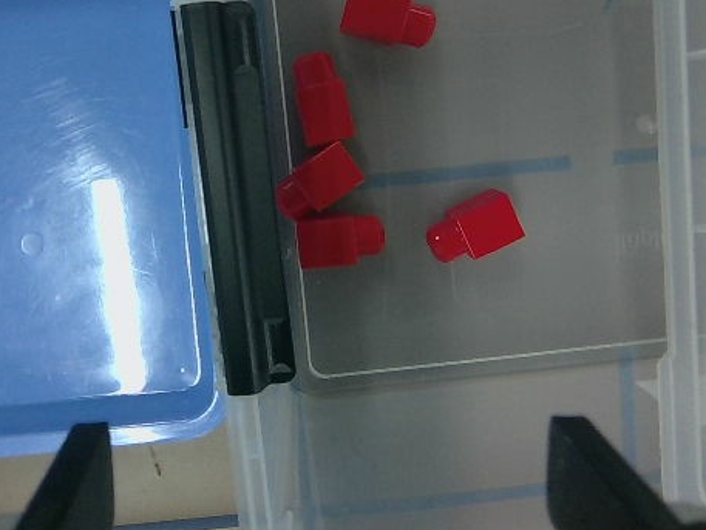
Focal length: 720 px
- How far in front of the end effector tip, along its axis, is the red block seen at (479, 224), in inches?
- Something like 12.1 inches.
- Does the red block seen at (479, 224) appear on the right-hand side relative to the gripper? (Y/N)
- Y
